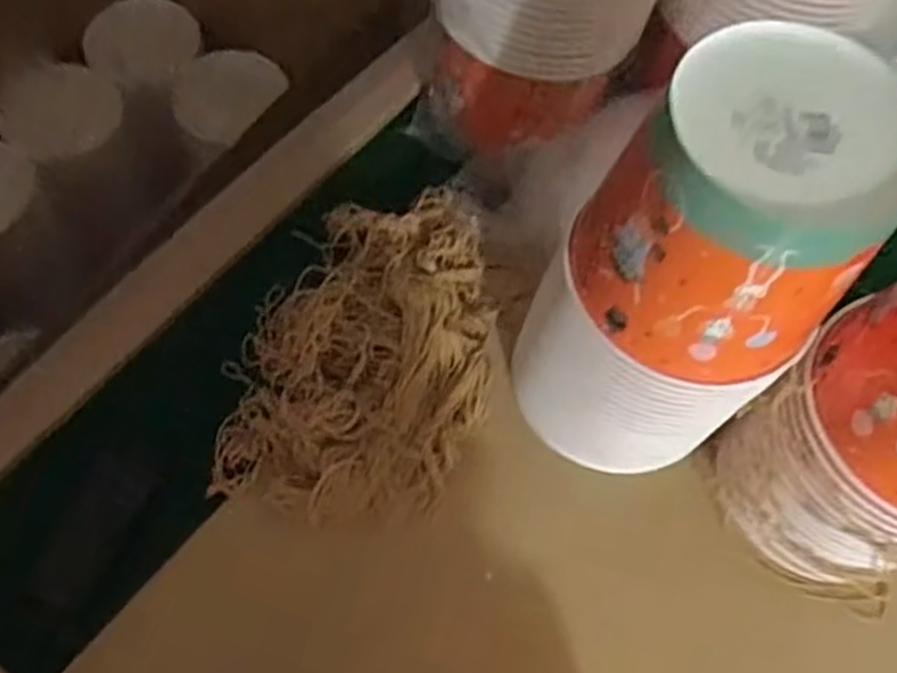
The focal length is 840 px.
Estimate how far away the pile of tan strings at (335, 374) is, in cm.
64.1
